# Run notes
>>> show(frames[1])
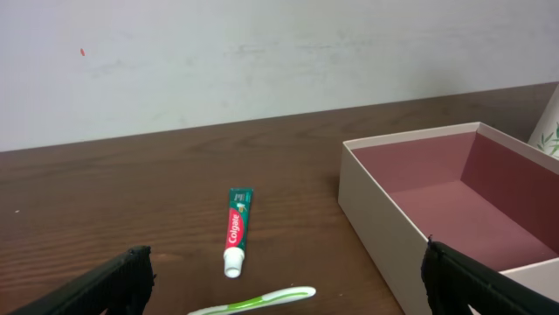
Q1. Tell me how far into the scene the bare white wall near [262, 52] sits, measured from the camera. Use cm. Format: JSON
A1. {"answer_cm": 55.5}

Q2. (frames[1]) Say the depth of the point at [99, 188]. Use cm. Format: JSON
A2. {"answer_cm": 42.6}

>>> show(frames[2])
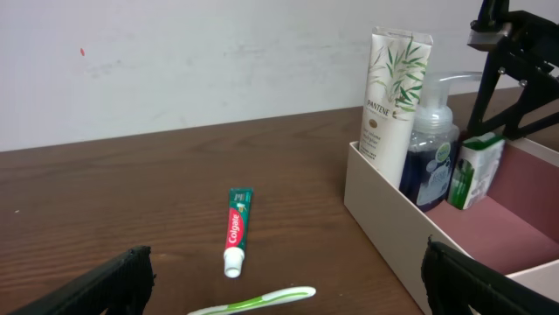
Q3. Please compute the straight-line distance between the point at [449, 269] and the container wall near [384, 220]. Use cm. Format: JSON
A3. {"answer_cm": 20.7}

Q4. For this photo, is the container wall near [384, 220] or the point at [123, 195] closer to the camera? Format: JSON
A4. {"answer": "container wall near [384, 220]"}

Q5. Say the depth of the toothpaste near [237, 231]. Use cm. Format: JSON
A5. {"answer_cm": 31.1}

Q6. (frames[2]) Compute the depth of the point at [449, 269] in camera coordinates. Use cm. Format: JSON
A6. {"answer_cm": 8.0}

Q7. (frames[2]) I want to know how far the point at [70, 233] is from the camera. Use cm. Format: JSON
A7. {"answer_cm": 34.7}

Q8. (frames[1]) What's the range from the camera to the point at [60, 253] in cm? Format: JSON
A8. {"answer_cm": 32.1}

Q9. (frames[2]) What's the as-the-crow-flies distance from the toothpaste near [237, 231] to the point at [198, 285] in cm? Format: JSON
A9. {"answer_cm": 6.5}

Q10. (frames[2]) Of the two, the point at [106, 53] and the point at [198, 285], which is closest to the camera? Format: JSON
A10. {"answer": "point at [198, 285]"}

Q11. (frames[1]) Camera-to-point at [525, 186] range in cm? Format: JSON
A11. {"answer_cm": 32.0}

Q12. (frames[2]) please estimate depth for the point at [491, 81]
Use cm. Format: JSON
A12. {"answer_cm": 26.0}

